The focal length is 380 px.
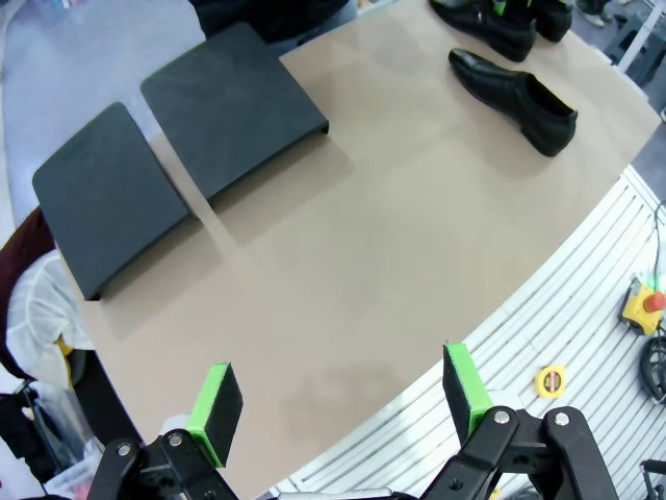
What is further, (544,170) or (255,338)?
(544,170)

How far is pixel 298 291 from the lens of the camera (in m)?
0.528

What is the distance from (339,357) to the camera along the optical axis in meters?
0.498

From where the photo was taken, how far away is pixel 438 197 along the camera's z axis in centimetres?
55.8

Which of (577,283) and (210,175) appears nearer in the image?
(210,175)

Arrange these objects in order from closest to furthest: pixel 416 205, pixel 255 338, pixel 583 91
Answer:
pixel 255 338 → pixel 416 205 → pixel 583 91

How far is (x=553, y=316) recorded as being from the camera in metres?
0.627

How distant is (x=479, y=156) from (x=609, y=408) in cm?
55.5

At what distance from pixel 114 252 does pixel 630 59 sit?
2.553m

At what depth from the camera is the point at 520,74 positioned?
51.6 centimetres

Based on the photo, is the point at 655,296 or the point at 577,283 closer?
the point at 655,296

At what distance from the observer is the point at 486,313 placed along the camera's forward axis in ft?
1.655

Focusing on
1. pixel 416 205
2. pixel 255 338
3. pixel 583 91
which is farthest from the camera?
pixel 583 91

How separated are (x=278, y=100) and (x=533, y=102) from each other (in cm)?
40.1

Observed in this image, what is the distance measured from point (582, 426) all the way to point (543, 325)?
0.613 meters

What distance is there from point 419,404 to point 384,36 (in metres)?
0.694

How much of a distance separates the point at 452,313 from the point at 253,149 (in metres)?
0.365

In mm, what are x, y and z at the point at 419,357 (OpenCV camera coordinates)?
(115, 137, 492)

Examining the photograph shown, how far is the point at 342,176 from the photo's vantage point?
0.576 m

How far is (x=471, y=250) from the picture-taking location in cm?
53.2

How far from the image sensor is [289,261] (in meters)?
0.541

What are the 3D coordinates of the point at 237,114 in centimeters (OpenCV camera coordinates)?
(-14.4, -21.1, 52.4)

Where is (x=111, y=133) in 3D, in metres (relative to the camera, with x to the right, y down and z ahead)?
(-0.348, -0.191, 0.499)
